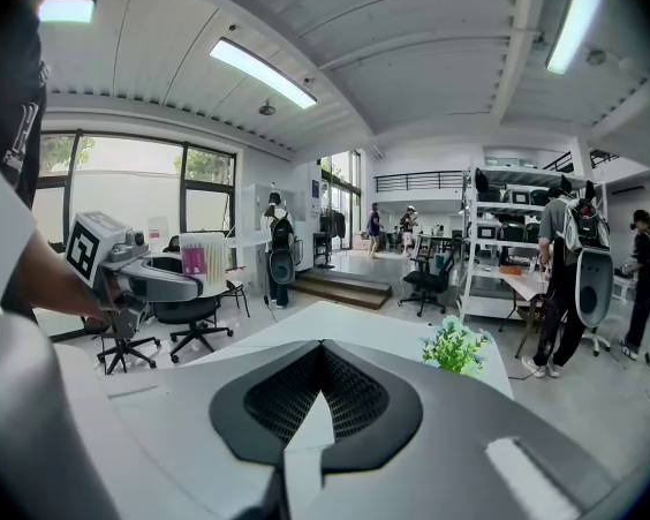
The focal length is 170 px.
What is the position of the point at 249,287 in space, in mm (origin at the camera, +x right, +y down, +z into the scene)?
(-1343, 496, 2927)

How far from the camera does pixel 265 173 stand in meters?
3.112

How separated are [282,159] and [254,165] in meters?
0.801

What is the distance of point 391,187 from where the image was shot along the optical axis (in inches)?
239.78

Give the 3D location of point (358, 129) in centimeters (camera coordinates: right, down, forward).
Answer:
(58.4, -223.3, 251.7)

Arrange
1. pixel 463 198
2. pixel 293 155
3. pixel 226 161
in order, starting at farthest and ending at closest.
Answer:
pixel 293 155
pixel 226 161
pixel 463 198

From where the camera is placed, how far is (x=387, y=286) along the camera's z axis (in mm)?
2736

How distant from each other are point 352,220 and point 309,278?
3.283m

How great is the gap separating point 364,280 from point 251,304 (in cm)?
194.1

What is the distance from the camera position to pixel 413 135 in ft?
7.358

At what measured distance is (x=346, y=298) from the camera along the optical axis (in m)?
2.551

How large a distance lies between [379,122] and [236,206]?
2.861 m

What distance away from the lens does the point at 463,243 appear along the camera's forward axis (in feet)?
6.724

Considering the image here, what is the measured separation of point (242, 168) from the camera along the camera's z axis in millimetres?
2689

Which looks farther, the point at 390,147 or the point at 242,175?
the point at 390,147

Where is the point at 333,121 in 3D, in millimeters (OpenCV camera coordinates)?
(140, -2261, 2373)

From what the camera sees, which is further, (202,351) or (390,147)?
(390,147)

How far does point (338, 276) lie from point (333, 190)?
115.38 inches

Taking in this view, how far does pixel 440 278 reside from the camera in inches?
81.48

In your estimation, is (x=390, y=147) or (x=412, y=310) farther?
(x=390, y=147)

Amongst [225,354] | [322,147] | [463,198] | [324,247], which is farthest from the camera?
[324,247]

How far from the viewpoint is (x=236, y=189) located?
2829 millimetres

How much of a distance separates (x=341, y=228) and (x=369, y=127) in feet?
9.306
